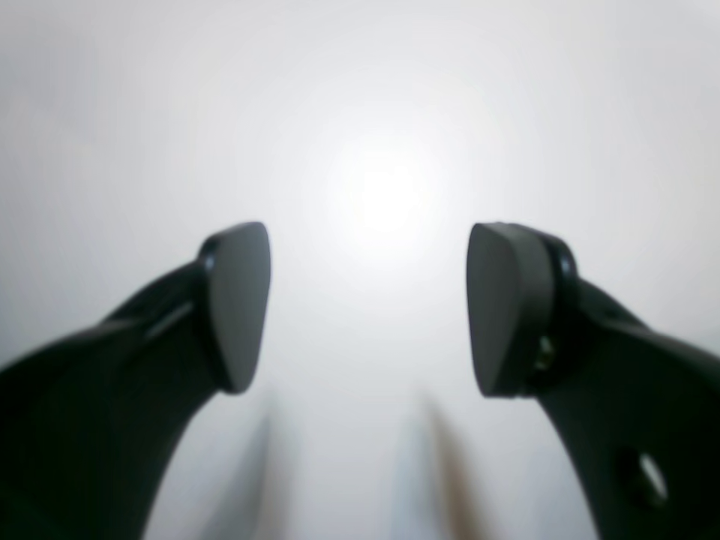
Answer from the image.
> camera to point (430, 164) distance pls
22.9 centimetres
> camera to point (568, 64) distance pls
24.1 centimetres
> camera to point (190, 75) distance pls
26.3 centimetres
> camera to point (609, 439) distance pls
6.6 centimetres
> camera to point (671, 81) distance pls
23.1 centimetres
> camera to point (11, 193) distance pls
24.4 centimetres
